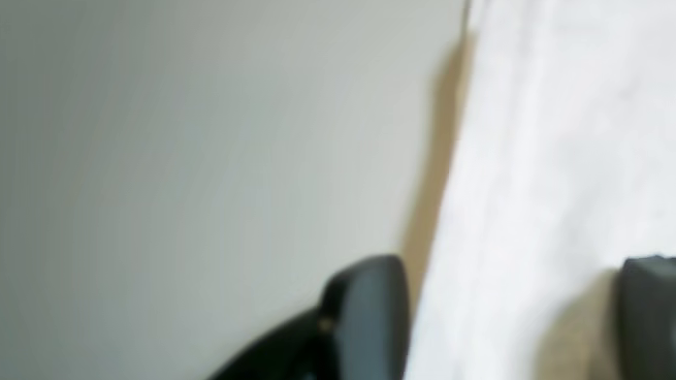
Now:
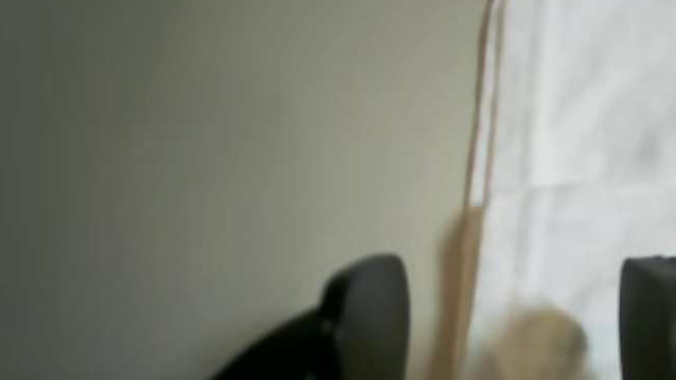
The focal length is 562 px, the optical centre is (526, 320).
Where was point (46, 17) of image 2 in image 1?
[21, 48]
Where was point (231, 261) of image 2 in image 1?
[224, 346]
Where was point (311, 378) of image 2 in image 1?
on the gripper
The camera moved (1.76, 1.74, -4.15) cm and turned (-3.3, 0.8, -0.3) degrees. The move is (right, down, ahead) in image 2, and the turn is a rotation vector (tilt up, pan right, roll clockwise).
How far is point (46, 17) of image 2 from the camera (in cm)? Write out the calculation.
Same point in image 1: (21, 48)
Lens distortion: too large to triangulate
Depth by eye ~ 22.8 cm
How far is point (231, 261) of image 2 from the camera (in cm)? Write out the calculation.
Same point in image 1: (224, 346)
Lens distortion: small
Corrected for the turn = (224, 346) rotated by (3.3, -0.8, 0.3) degrees = (214, 312)
Shift in y = 312 - 261 = 51 px
Pixels from centre = 312 - 320 = -8 px
Depth = (focal length * move down - pixels from centre * move ahead) / shift = (562 * 1.74 - (-8) * (-4.15)) / 51 = (977.88 - 33.2) / 51 = 944.68 / 51 = 18.5 cm
